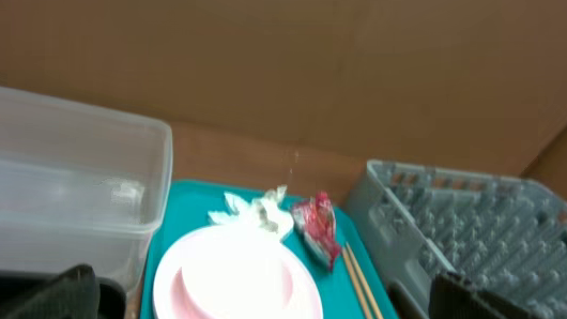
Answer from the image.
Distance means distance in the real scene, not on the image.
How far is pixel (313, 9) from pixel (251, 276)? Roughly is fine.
about 44 cm
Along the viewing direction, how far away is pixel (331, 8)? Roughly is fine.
about 59 cm
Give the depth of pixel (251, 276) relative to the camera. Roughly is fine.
about 37 cm
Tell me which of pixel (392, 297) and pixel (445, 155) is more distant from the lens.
pixel (445, 155)
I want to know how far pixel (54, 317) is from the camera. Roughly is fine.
about 7 cm
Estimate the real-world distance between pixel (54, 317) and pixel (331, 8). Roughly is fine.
about 61 cm
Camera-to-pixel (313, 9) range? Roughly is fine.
about 59 cm
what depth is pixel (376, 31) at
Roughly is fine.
about 63 cm
